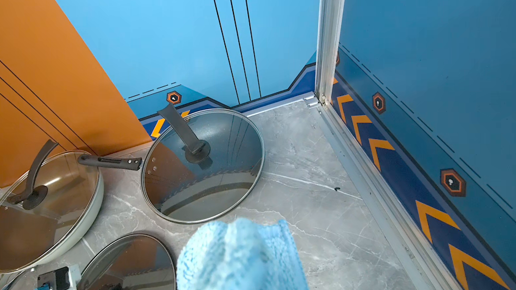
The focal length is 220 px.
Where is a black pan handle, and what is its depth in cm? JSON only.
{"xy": [131, 163], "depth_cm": 58.1}
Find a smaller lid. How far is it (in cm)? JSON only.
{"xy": [21, 233], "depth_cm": 58.8}
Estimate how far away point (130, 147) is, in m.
0.788
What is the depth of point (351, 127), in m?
0.635
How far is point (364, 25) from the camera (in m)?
0.473
